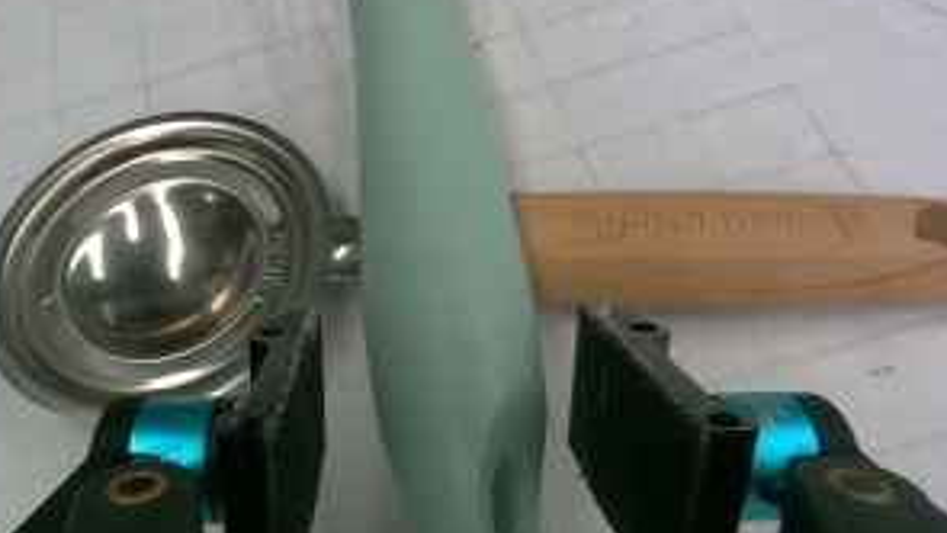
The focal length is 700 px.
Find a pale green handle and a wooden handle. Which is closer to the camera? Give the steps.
Pale green handle: pixel (444, 277), depth ≈ 8.2 cm
Wooden handle: pixel (743, 248), depth ≈ 11.8 cm
Depths: 8.2 < 11.8
Answer: pale green handle
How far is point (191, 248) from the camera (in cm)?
14.7
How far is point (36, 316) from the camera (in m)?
0.14
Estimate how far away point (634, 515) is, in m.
0.08
